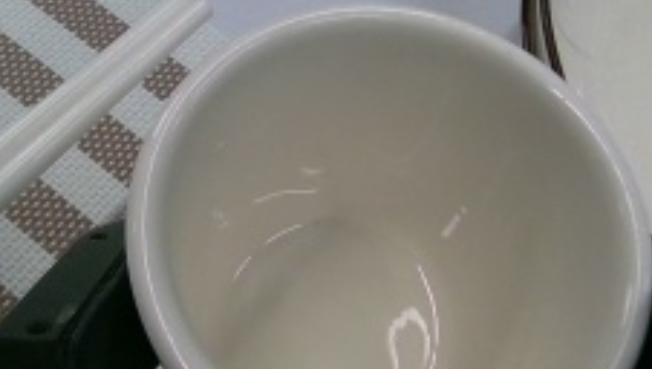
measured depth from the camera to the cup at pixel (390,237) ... 0.115 m
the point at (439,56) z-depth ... 0.091 m
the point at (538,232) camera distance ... 0.092 m
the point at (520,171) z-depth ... 0.093 m
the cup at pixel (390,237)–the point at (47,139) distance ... 0.062 m
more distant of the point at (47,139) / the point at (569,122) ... The point at (47,139)
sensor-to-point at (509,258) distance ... 0.096 m
